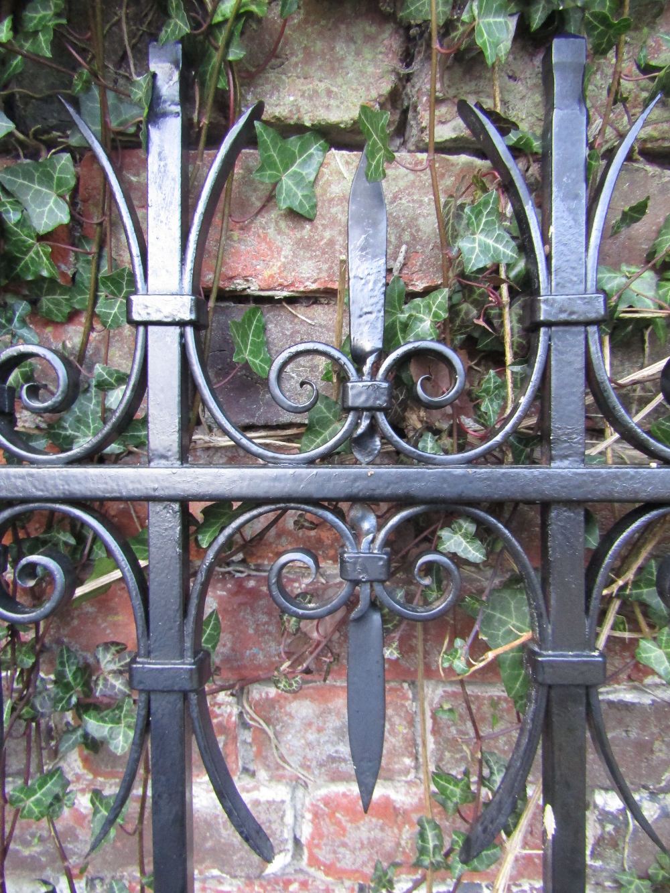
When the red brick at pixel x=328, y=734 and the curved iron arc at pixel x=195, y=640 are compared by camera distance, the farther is the red brick.
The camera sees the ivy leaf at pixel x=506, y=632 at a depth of 458 millimeters.
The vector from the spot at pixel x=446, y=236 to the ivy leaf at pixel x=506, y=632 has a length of 259 millimeters.
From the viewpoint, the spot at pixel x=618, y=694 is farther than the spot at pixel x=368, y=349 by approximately 91 millimeters.
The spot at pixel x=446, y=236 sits 476 millimeters from the camera.
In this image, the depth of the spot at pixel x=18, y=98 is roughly 474 millimeters.
